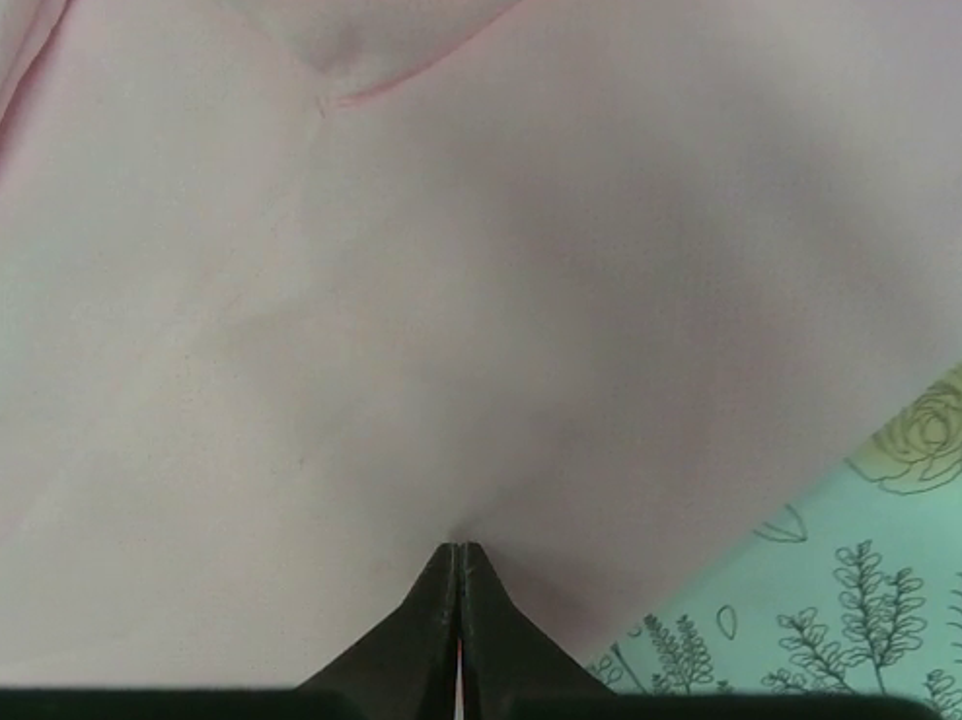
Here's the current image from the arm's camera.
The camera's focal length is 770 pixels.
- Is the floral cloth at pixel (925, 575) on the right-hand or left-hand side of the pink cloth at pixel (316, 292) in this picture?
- Right.
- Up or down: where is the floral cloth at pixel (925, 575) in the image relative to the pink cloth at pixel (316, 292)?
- Down.
